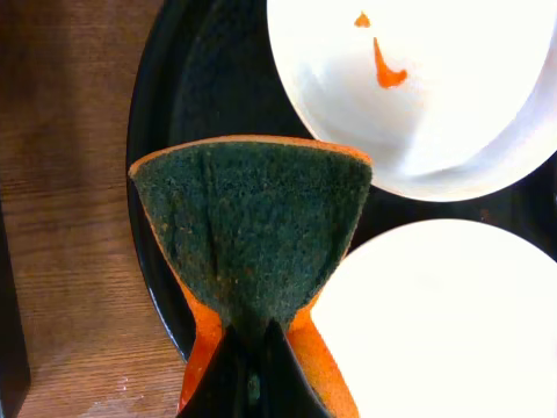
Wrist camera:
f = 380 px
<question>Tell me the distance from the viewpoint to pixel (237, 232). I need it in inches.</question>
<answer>3.4 inches.</answer>
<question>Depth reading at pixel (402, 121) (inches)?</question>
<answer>8.4 inches.</answer>
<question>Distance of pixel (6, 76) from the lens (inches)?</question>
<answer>7.0 inches.</answer>
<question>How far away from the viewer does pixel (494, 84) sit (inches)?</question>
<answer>8.8 inches.</answer>
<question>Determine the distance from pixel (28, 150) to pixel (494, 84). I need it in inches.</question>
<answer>10.1 inches.</answer>
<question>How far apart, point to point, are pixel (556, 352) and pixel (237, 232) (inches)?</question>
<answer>9.5 inches.</answer>
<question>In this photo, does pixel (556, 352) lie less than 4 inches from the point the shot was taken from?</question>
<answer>No.</answer>
